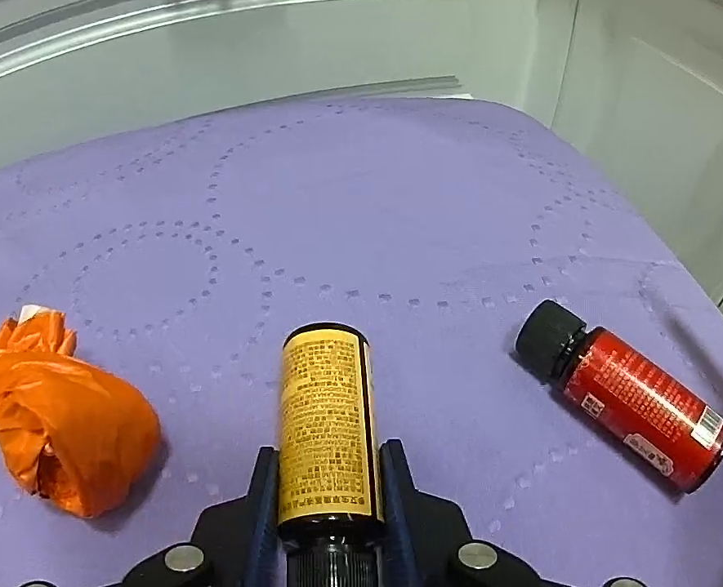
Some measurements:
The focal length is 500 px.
The camera depth at point (69, 523) is 11 cm.
Between the yellow bottle seen at (327, 420) and the purple cloth seen at (323, 215), the one that comes first in depth is the yellow bottle.
The real-world distance between the purple cloth seen at (323, 215) and the yellow bottle seen at (327, 420) is approximately 11 cm.
Point (478, 247) has a depth from the camera of 19 cm.
Between point (307, 243) and point (248, 451), the lens is nearest to point (248, 451).
The estimated distance from point (720, 95) to point (69, 523) is 60 cm.
